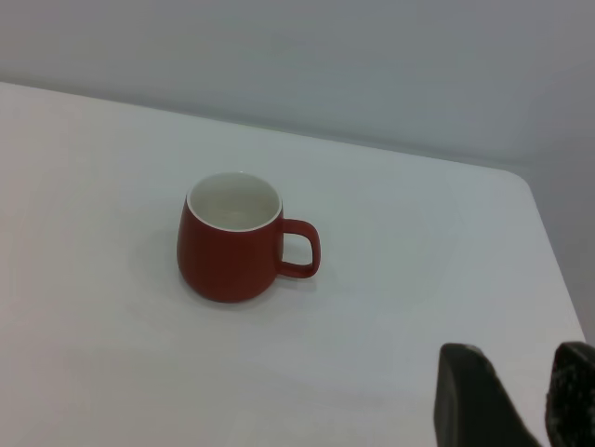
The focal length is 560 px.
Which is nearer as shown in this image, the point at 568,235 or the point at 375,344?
the point at 375,344

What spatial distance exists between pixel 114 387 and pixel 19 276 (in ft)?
0.452

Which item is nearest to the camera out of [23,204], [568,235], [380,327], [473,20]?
[380,327]

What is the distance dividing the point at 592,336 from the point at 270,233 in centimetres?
68.9

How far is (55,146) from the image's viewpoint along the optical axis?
1.981 ft

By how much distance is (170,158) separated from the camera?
2.021 ft

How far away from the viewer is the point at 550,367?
1.589 feet

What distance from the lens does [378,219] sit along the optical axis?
1.943 ft

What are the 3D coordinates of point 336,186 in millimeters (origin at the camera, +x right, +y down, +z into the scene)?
(48, -46, 621)

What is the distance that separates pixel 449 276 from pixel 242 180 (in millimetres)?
219

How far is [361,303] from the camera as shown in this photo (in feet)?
1.661

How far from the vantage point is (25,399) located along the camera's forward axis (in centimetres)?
40.0

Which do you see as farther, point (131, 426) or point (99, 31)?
point (99, 31)

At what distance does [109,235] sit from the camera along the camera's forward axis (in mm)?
523

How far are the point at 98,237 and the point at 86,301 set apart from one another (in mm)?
73

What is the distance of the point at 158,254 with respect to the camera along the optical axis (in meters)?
0.515

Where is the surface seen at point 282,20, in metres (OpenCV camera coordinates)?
(-0.011, -0.229, 0.625)

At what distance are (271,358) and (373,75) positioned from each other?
37.3 centimetres

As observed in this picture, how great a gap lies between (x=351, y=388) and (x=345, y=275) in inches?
4.66

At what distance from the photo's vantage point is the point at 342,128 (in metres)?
0.726

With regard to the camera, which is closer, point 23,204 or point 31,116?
point 23,204

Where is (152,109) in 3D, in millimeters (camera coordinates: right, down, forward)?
(-168, -142, 680)

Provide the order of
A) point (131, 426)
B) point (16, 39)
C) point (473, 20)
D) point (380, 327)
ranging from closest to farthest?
point (131, 426), point (380, 327), point (473, 20), point (16, 39)
